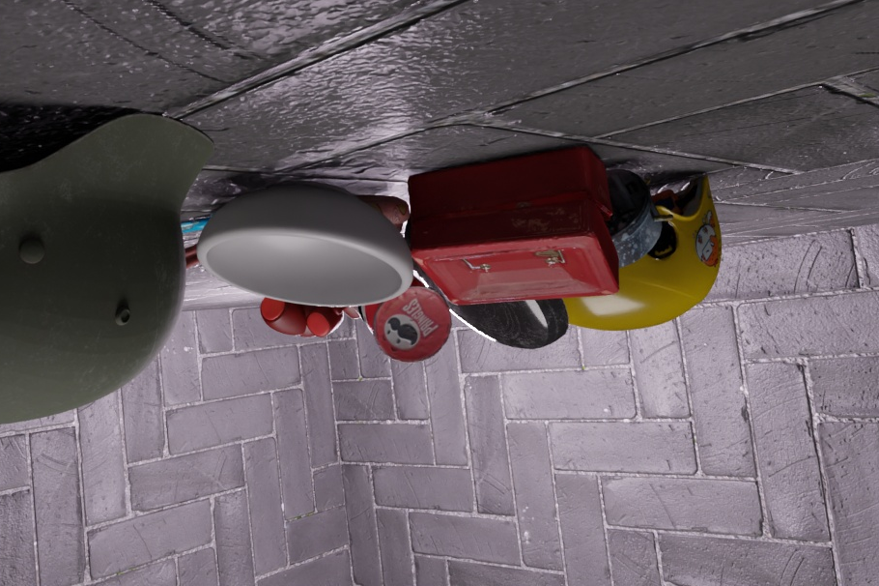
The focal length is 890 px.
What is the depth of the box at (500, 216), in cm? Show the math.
Endpoints: (406, 234), (610, 234)
Physical size ≈ 17.5 cm
Apparent size = 610 - 406 = 204 px
Depth = focal length × physical size / apparent size = 890 × 17.5 / 204 = 76.3 cm
